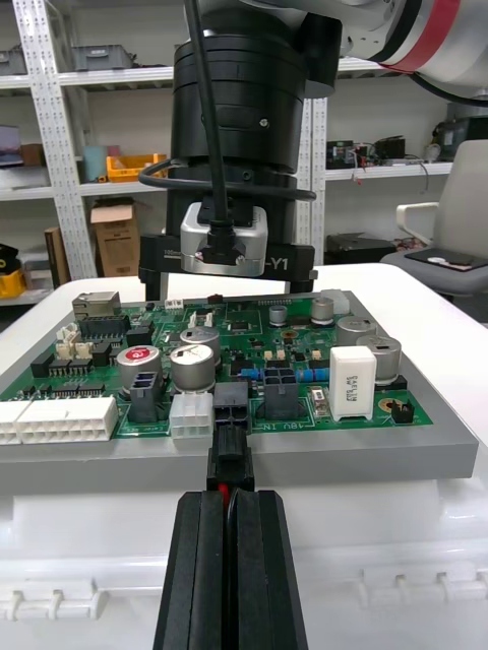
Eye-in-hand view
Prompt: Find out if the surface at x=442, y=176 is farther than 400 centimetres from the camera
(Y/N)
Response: N

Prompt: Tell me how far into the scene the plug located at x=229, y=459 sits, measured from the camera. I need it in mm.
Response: around 116 millimetres

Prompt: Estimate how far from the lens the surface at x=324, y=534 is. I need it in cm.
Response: around 14.8 centimetres

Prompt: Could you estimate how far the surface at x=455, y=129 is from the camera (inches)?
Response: around 104.1 inches

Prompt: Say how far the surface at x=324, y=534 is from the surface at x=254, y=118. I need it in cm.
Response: around 22.6 centimetres

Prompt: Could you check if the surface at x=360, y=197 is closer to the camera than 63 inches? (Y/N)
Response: N

